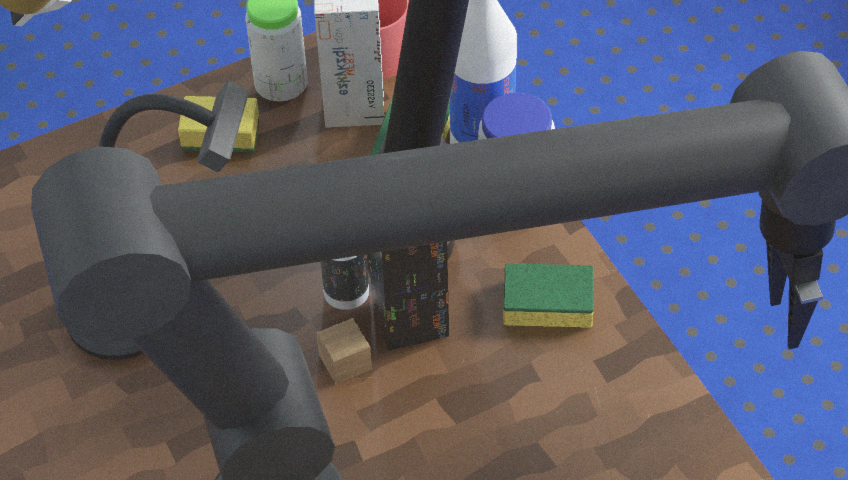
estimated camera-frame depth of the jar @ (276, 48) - 2.24 metres
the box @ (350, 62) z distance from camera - 2.20 metres
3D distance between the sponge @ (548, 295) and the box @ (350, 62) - 0.37 metres
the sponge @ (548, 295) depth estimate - 2.08 metres
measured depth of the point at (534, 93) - 3.48 metres
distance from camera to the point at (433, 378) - 2.05 metres
